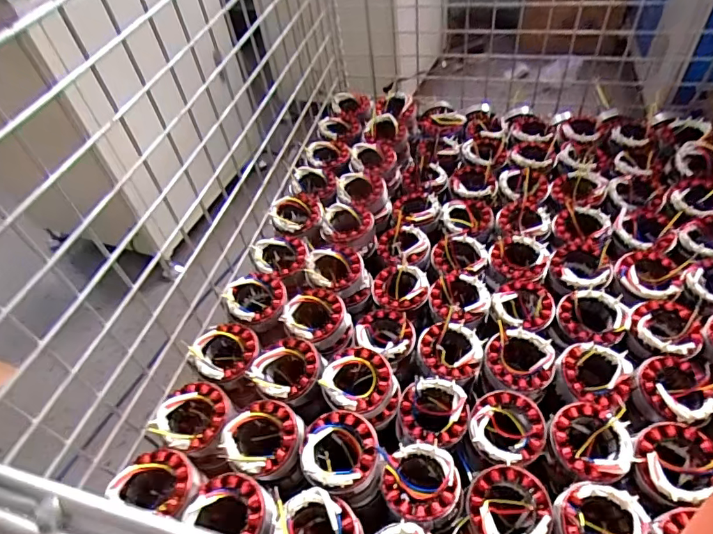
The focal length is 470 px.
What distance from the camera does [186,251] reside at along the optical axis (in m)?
0.623

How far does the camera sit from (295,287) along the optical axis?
726mm

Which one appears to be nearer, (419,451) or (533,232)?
(419,451)

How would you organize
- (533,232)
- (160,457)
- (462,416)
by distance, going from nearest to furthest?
(160,457) < (462,416) < (533,232)

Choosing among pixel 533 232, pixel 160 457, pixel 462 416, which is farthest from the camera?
pixel 533 232

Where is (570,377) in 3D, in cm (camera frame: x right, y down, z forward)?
(27.1, 14.0, 59.2)

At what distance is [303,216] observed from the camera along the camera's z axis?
82.6 centimetres

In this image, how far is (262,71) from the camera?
0.718 metres

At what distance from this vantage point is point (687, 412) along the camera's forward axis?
53.8cm

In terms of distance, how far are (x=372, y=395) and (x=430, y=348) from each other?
0.381ft

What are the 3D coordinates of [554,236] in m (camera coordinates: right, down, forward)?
(0.322, -0.050, 0.758)

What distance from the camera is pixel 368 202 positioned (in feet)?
2.625

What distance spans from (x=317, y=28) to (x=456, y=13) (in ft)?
0.898

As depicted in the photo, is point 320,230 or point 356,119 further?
point 356,119

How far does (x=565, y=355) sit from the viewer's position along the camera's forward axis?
0.612m

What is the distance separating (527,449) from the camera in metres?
0.547

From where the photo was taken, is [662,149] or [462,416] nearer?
[462,416]

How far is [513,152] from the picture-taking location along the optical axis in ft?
2.904

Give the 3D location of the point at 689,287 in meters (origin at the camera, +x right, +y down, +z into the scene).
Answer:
(0.468, 0.029, 0.657)

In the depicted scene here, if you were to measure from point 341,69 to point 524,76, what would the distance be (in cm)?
38.9

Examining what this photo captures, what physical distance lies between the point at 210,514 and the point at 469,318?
0.409m

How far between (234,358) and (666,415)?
0.552 metres

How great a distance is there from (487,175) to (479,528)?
57.6 cm
